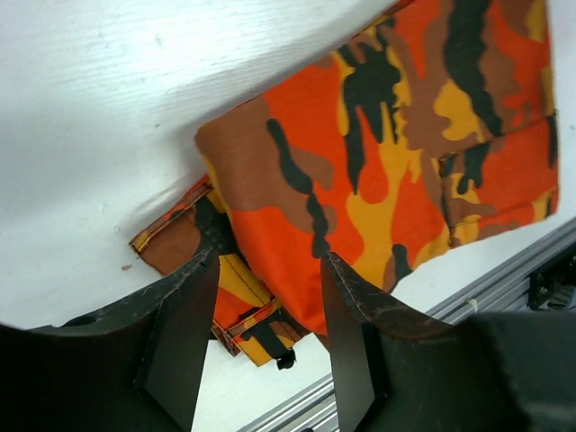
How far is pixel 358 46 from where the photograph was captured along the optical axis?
0.252 meters

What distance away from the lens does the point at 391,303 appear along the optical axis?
0.290 ft

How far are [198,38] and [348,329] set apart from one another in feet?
0.710

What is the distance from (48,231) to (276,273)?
0.486 ft

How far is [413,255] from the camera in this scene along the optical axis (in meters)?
0.331

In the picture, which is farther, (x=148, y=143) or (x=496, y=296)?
(x=496, y=296)

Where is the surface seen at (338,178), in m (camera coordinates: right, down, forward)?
(0.044, -0.031, 0.269)

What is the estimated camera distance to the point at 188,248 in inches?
9.12

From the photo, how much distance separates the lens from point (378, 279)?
31.6 cm

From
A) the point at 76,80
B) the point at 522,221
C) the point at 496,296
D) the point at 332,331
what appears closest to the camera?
the point at 332,331

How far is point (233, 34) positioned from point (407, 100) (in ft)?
0.479

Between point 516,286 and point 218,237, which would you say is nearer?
point 218,237

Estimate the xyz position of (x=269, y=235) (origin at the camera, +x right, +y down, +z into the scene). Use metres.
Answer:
(-0.008, 0.010, 0.231)

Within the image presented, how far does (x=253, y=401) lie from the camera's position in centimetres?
34.5

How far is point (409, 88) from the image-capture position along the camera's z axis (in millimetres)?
283

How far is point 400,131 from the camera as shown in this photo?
0.957 ft

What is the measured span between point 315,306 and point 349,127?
0.438 ft
